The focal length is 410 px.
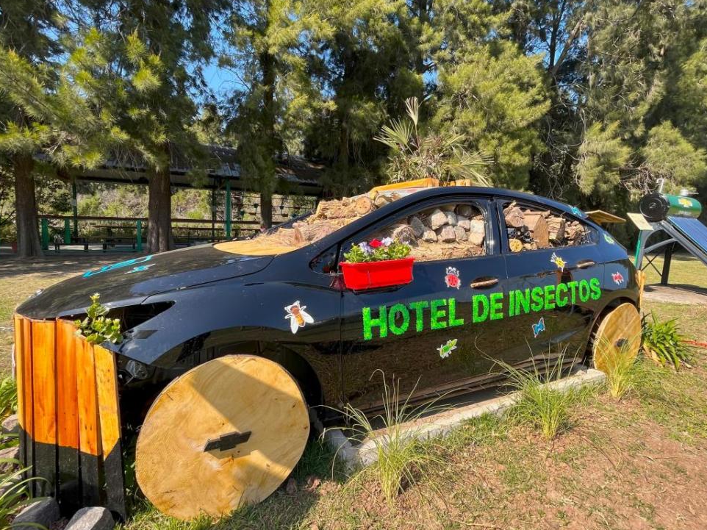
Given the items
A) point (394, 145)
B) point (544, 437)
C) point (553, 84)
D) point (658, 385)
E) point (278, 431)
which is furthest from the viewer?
point (553, 84)

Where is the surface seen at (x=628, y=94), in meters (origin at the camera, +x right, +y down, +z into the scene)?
(10.90, -6.75, 15.25)

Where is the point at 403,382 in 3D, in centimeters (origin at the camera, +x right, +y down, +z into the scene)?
(30, 70, 244)

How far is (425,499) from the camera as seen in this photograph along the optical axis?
6.74 ft

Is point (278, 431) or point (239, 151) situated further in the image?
point (239, 151)

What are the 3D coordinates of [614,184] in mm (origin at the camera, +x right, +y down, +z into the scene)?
(10684, -3285, 15952)

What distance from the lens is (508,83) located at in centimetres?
1250

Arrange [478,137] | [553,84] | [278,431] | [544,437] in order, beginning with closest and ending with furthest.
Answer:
[278,431], [544,437], [478,137], [553,84]

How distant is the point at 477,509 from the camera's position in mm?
1992

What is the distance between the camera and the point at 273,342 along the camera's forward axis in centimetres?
206

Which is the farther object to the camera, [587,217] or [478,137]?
[478,137]

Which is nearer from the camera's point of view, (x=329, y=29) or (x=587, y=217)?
(x=587, y=217)

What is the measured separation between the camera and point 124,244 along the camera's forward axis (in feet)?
55.6

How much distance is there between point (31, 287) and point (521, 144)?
13.3 meters

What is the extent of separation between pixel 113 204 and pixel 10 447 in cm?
3721

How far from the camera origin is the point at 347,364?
2241mm

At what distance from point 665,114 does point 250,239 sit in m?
22.1

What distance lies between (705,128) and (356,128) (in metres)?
17.6

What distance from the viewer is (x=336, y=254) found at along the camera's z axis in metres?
2.29

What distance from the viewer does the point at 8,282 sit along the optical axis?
8274mm

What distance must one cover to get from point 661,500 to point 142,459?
8.21ft

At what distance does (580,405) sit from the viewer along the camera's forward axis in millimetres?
2933

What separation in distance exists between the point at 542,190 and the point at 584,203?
370cm
